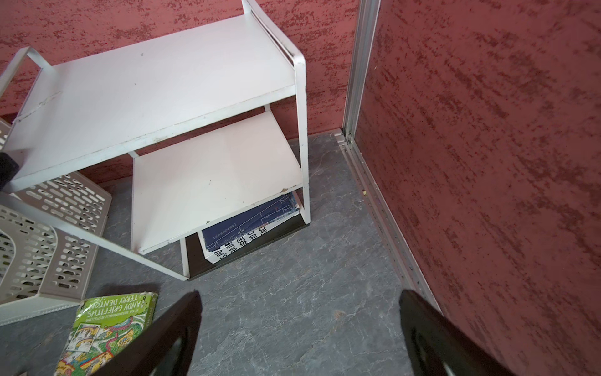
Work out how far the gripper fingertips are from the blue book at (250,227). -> 0.358 m
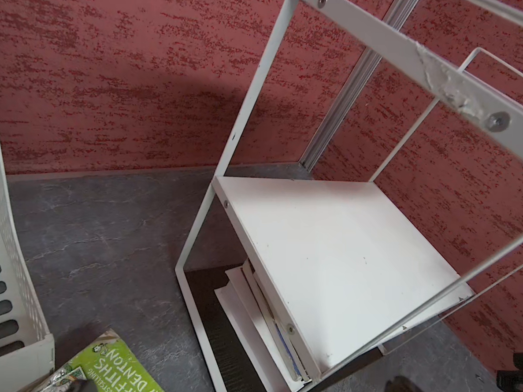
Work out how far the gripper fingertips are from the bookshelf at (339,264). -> 0.228 m
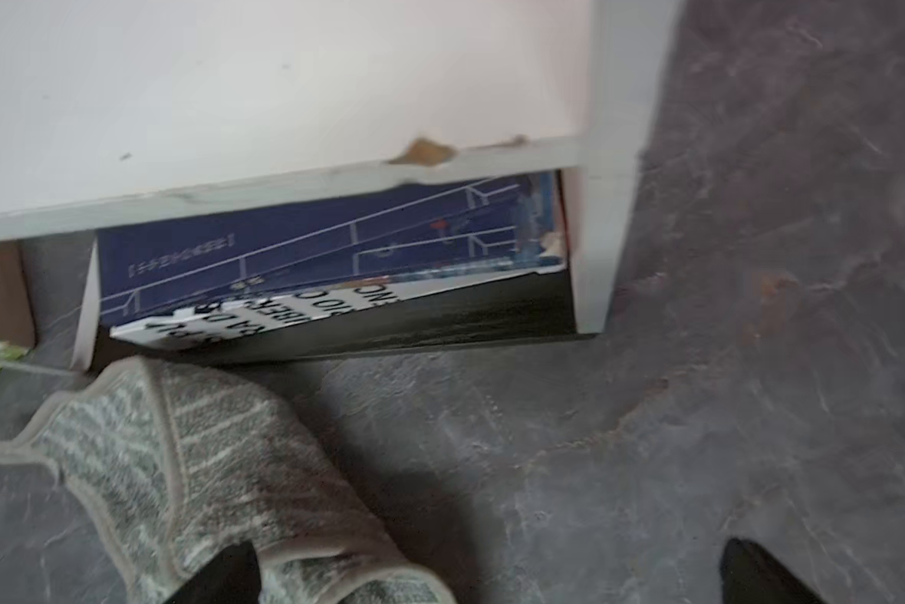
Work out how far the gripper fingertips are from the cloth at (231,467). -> 0.174 m
